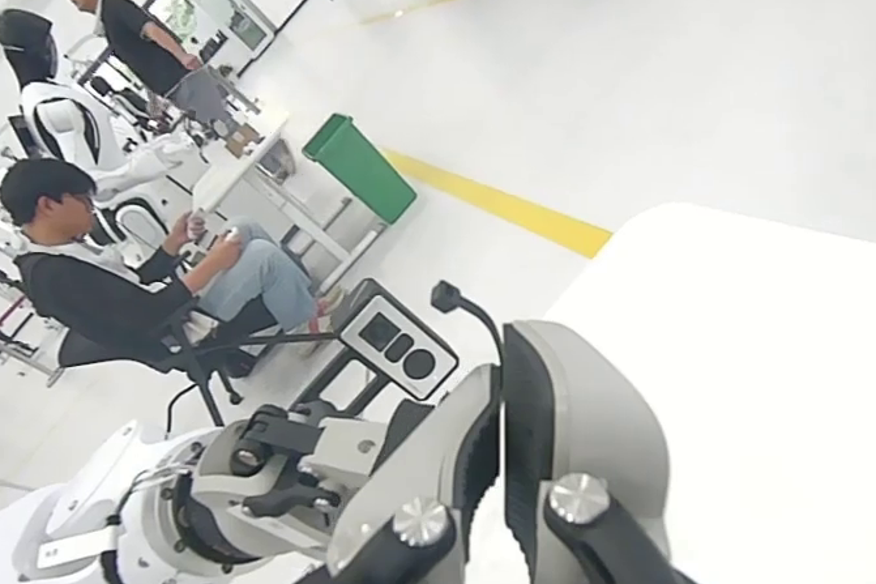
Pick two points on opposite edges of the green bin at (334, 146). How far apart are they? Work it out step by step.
Physical size: about 50.3 cm
Edges: (320, 129), (408, 206)
Size in the image = sqrt((408 - 320)^2 + (206 - 129)^2) = 117 px
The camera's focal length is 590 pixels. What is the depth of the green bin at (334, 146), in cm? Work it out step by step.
Distance from the camera = focal length * physical size / size in the image = 590 * 50.3 / 117 = 253.6 cm
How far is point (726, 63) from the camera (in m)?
1.784
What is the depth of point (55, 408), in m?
4.148
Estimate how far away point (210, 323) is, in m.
2.060
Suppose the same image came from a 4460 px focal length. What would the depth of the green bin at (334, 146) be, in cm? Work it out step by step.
Distance from the camera = focal length * physical size / size in the image = 4460 * 50.3 / 117 = 1917.4 cm
